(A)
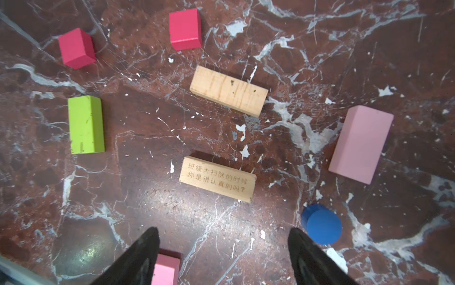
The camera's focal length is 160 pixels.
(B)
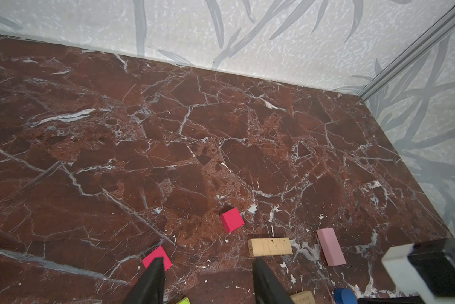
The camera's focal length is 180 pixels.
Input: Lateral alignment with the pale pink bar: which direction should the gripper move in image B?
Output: Right.
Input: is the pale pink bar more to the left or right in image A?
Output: Right.
